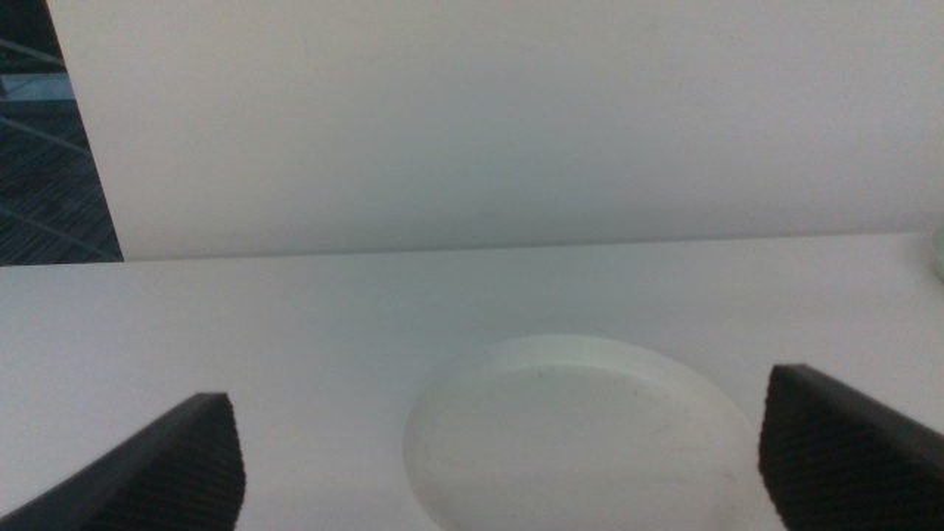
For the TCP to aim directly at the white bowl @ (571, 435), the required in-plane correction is 0.05 m to the right and 0.16 m down.
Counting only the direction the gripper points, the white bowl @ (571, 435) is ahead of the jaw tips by 0.21 m.
